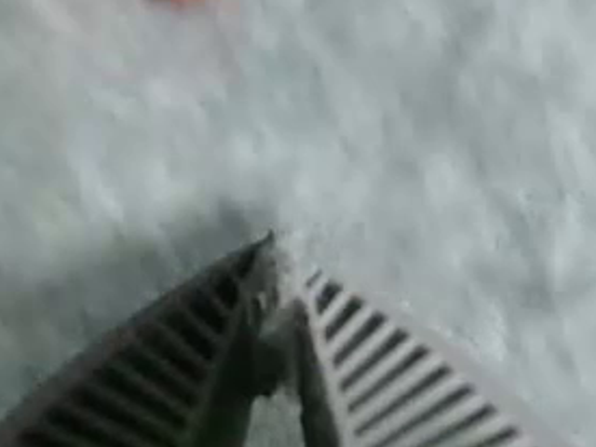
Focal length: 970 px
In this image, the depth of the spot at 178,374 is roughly 105 mm.
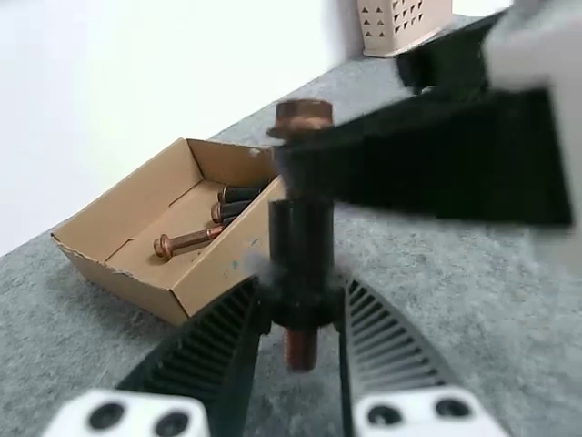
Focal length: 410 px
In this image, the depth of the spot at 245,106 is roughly 533 mm.
